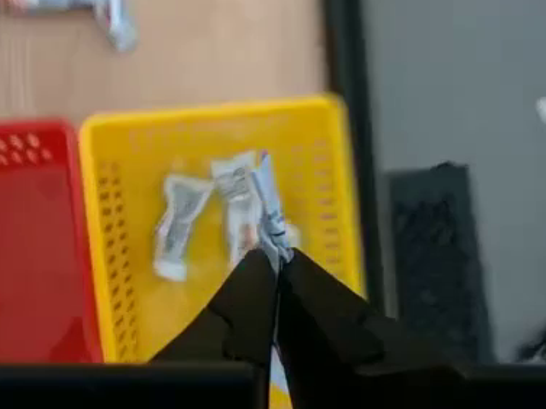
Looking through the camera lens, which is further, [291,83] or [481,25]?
[481,25]

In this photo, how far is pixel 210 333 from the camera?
0.065m

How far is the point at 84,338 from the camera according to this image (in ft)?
0.776

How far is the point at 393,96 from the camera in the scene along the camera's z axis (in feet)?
3.874

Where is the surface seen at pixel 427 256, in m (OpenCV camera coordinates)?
(0.184, 0.062, 0.588)

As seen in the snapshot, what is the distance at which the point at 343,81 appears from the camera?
0.837 feet

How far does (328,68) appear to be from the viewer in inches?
10.52

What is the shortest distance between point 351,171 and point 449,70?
1094mm

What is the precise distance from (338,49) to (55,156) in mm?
158

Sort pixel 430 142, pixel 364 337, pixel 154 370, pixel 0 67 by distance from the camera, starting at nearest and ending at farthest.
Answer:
pixel 154 370
pixel 364 337
pixel 0 67
pixel 430 142

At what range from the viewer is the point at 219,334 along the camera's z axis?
0.065 metres

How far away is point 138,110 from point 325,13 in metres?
0.118

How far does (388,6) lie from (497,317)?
2.723 feet

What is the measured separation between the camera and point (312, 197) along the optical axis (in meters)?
0.238

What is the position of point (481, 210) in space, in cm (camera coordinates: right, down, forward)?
(52.3, 1.3, 124.7)

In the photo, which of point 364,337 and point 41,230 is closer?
point 364,337

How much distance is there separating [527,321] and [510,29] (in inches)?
29.81

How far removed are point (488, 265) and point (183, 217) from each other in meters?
1.176

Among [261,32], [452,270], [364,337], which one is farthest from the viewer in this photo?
[452,270]

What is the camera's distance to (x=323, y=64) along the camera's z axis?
267mm

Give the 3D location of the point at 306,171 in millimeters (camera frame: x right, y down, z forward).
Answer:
(16, -17, 240)

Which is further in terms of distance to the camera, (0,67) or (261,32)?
(261,32)

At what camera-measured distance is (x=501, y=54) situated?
1.258m
